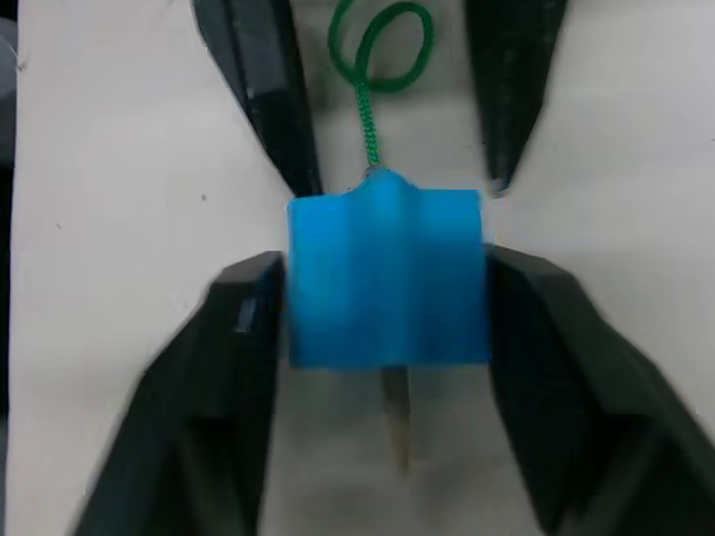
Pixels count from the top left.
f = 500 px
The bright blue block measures 1.3 inches across.
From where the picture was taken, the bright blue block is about 3.2 inches away.
